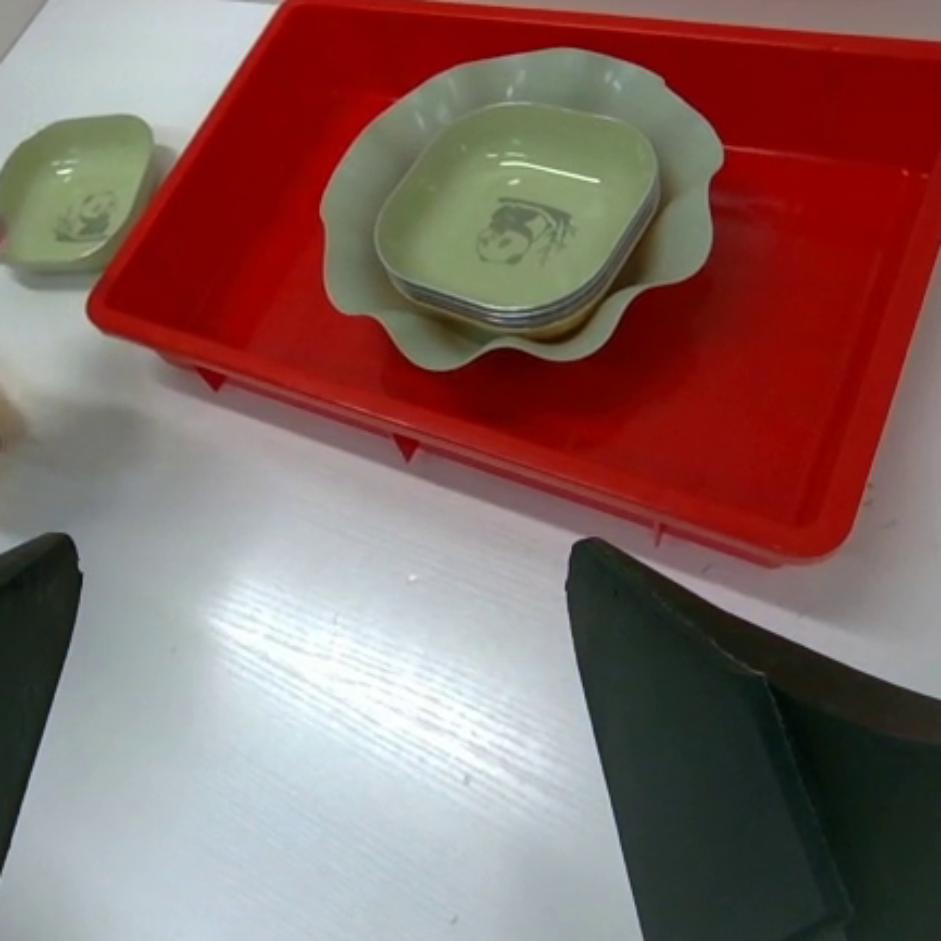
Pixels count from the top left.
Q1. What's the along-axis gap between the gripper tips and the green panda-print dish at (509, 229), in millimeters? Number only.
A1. 352

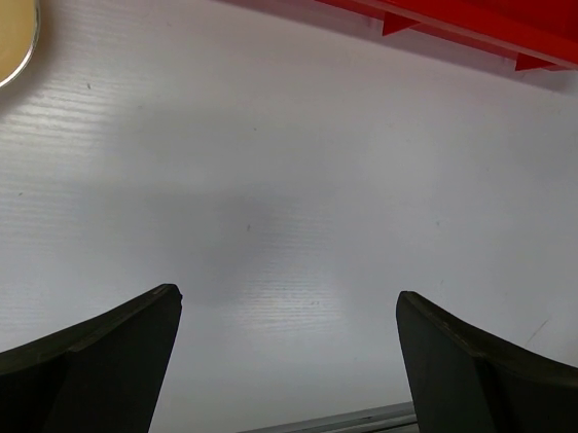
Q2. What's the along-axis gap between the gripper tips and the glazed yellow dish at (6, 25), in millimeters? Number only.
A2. 147

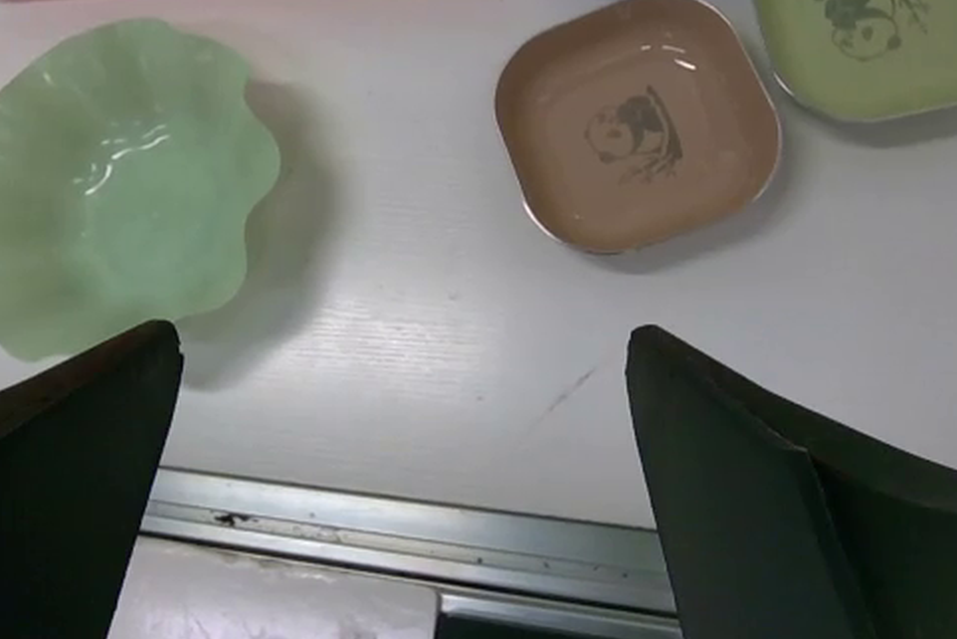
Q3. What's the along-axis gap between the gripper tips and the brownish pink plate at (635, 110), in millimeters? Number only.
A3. 282

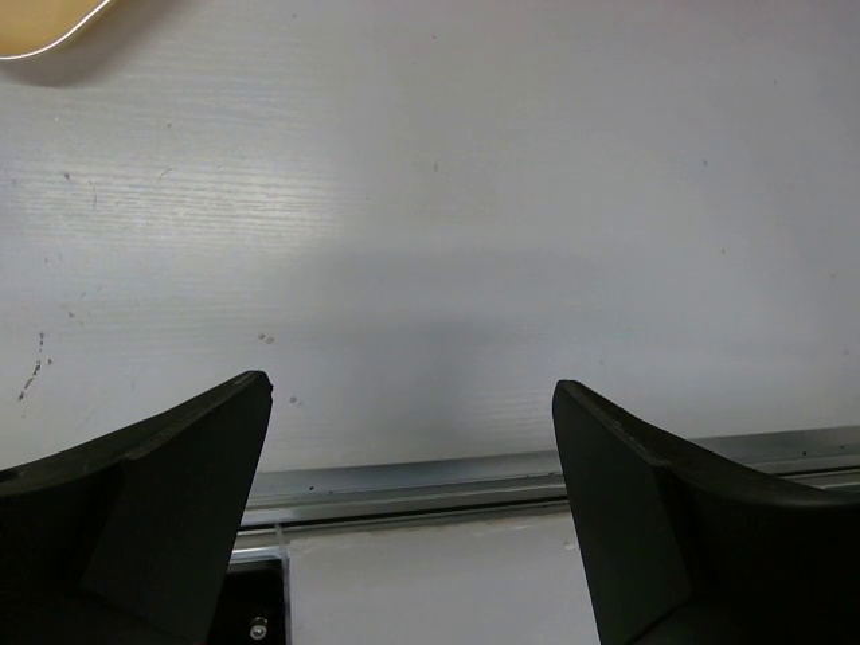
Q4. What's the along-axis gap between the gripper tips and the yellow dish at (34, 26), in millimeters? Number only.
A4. 196

